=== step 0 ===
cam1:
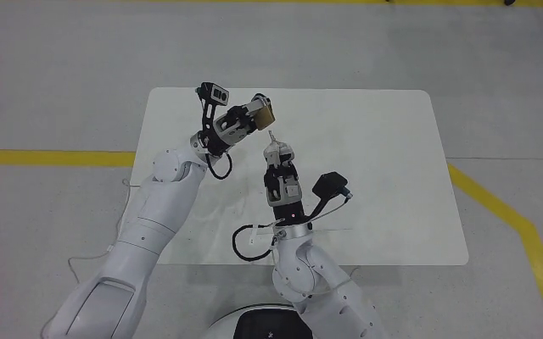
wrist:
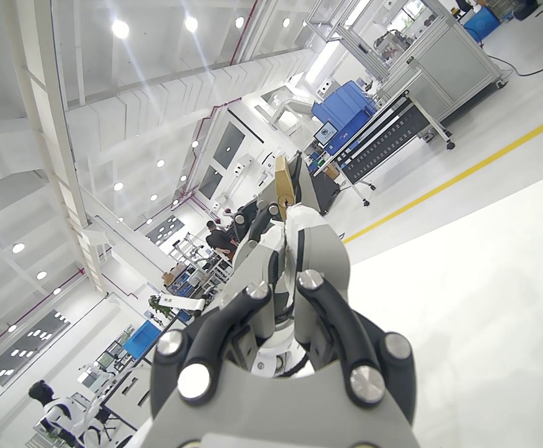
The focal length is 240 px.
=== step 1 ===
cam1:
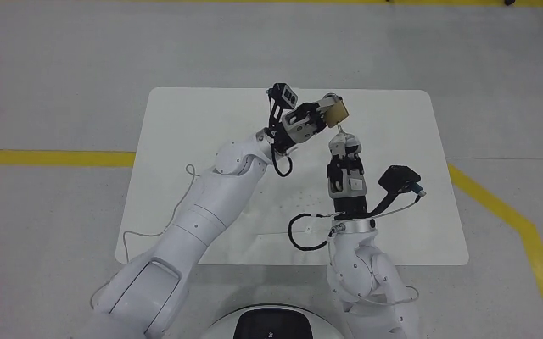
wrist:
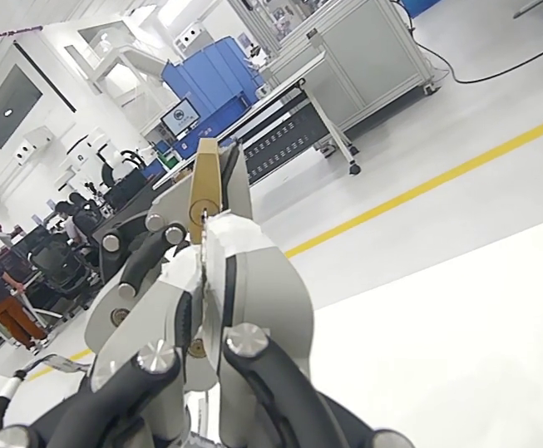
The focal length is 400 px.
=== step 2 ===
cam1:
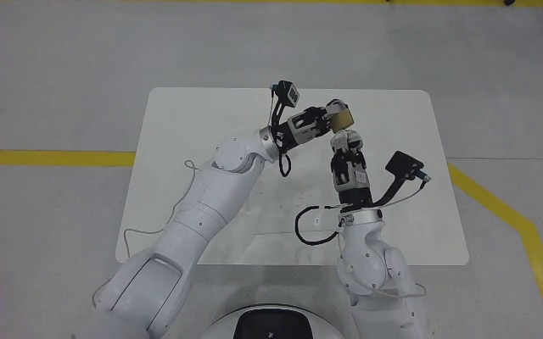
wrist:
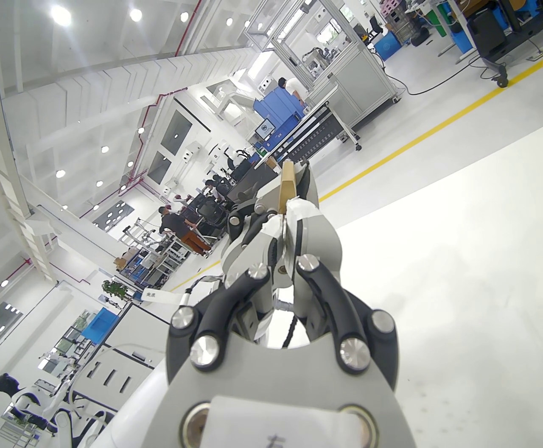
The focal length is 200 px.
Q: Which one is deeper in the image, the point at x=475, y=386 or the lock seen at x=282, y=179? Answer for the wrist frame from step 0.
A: The point at x=475, y=386
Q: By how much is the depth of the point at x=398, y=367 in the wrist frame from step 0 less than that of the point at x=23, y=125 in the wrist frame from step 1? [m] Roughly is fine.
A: 5.5 meters
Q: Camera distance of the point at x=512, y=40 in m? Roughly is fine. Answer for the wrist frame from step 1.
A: 3.1 meters
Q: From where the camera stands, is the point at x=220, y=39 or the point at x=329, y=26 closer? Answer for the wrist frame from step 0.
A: The point at x=329, y=26
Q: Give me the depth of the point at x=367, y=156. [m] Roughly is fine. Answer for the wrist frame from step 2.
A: 2.4 meters
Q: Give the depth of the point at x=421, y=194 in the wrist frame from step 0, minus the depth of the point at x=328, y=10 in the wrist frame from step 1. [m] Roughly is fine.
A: -1.0 meters
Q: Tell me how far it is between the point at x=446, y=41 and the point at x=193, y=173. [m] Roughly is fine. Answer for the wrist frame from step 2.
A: 6.2 meters
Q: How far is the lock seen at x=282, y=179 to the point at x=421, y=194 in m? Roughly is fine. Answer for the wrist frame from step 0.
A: 2.4 meters
